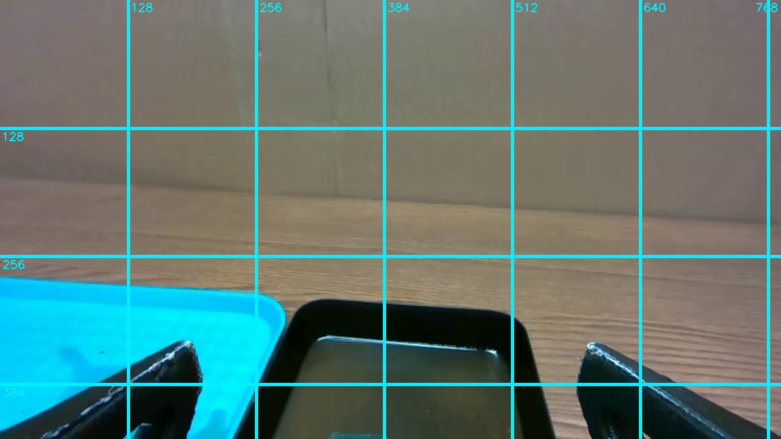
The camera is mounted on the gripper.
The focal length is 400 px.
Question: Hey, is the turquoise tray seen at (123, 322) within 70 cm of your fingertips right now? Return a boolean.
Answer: True

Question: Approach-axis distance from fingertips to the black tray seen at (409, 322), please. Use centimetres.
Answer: 20.1 cm in the pointing direction.

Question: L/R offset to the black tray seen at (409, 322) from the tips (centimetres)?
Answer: 1.8 cm right, roughly.

